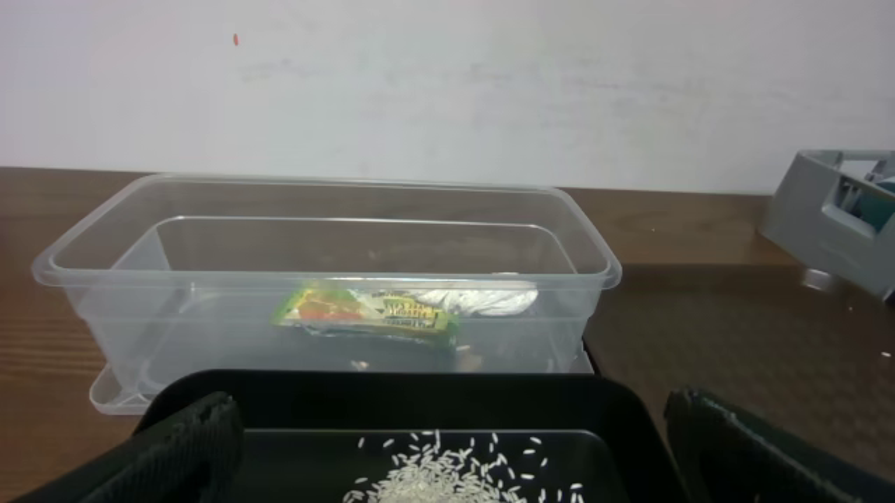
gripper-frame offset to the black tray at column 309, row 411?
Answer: Go 84 millimetres left, 131 millimetres down and 129 millimetres forward.
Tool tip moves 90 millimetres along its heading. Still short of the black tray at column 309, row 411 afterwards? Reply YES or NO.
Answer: YES
